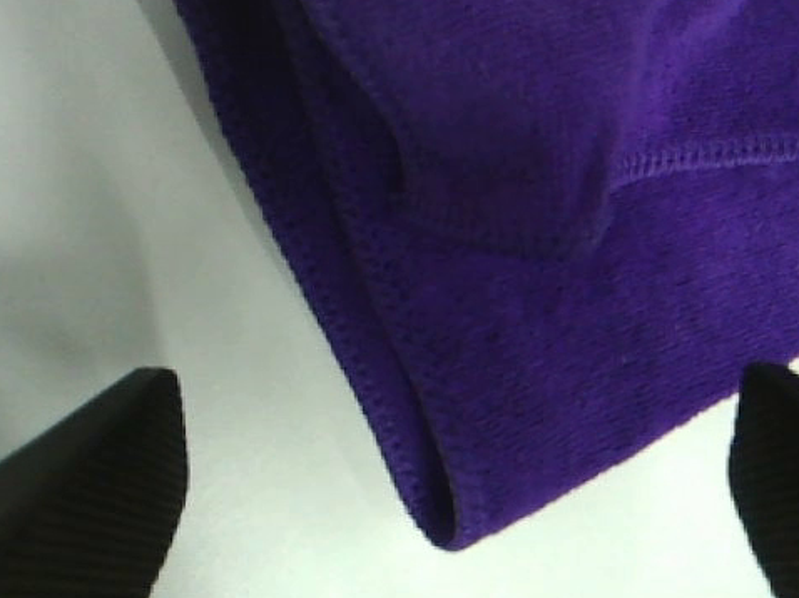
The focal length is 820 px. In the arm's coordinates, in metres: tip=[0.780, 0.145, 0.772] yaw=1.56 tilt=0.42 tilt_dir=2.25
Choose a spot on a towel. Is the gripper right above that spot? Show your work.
Towel: at (597, 144)
Where the gripper would land: (396, 361)
Error right in the picture ~ 0.034 m
Error up in the picture ~ 0.040 m
Picture right, in the arm's axes = (cos(yaw), sin(yaw)) = (cos(1.56), sin(1.56)) = (0.011, 1.000)
Picture up, in the arm's axes = (-sin(yaw), cos(yaw)) = (-1.000, 0.011)
Move = error right * picture right + error up * picture up = 0.034 * (0.011, 1.000) + 0.040 * (-1.000, 0.011) = (-0.040, 0.034) m
Goal = tip + move = (0.780, 0.145) + (-0.040, 0.034) = (0.740, 0.179) m
Length of the move = sqrt((-0.040)**2 + 0.034**2) = 0.052 m
Lined up (within 0.02 m)? 0.052 >= 0.02, so no
